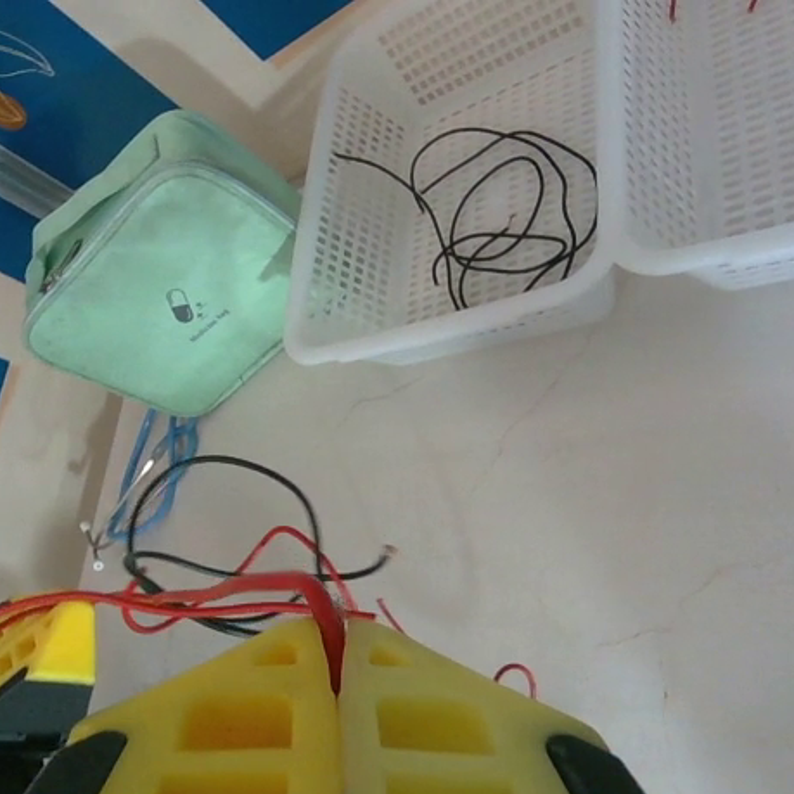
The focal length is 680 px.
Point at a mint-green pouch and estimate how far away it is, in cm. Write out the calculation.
Position in the image: (160, 268)
Edges: (72, 373), (273, 171)
Apparent span = √((273 − 72)² + (373 − 171)²) = 285 px
True span ≈ 26.6 cm
Distance = focal length × true span / apparent span = 680 × 26.6 / 285 = 63.5 cm
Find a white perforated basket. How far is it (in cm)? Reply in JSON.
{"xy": [424, 70], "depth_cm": 63.9}
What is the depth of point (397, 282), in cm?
61.3
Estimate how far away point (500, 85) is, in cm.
61.6
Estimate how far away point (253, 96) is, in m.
0.731
